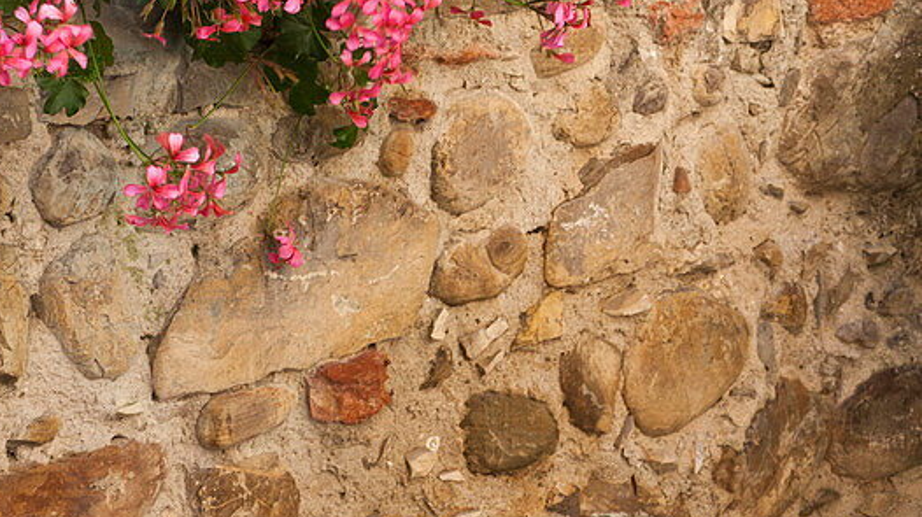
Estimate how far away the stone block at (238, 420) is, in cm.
259.2
